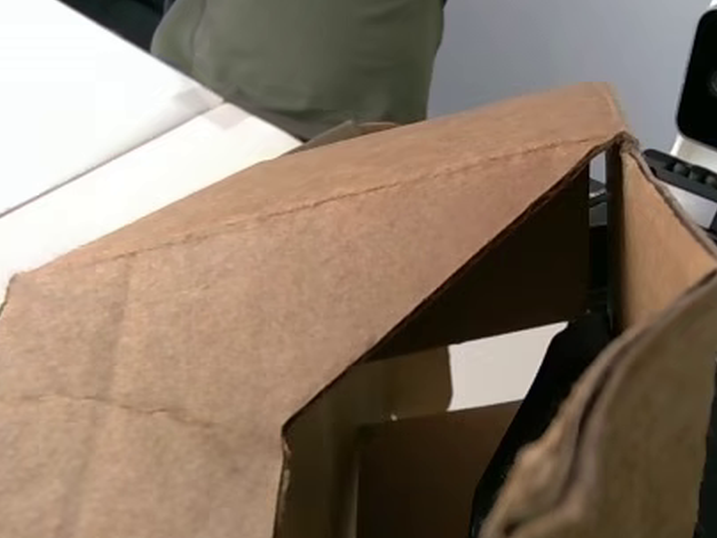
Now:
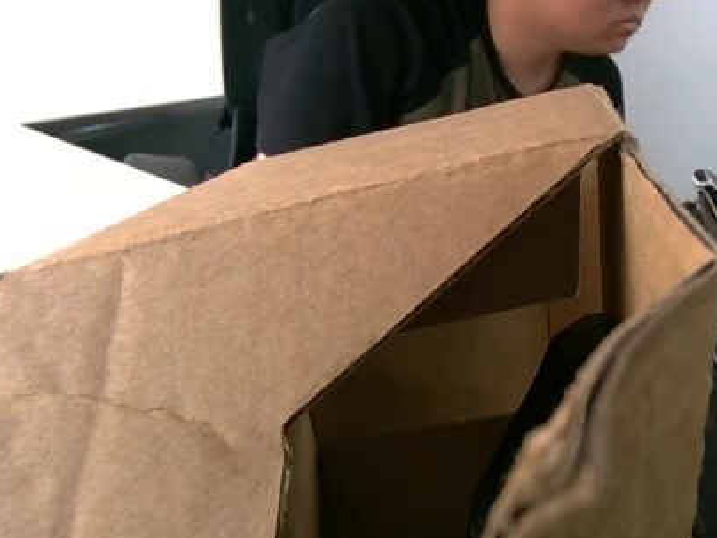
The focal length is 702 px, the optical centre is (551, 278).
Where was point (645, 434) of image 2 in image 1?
on the gripper
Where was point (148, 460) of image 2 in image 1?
on the gripper
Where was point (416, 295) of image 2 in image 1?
on the gripper
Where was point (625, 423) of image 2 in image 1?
on the gripper
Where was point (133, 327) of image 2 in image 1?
on the gripper
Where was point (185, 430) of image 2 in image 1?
on the gripper
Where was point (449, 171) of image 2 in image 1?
on the gripper
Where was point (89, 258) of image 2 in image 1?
on the gripper
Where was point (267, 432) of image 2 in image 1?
on the gripper
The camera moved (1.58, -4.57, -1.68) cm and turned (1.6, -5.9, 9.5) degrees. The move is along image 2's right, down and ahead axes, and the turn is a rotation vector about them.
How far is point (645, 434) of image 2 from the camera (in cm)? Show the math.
Same point in image 1: it moves with the camera, so can't triangulate
Depth by eye ~ 6.1 cm
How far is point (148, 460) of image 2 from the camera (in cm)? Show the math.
Same point in image 1: it moves with the camera, so can't triangulate
Depth by eye ~ 6.0 cm
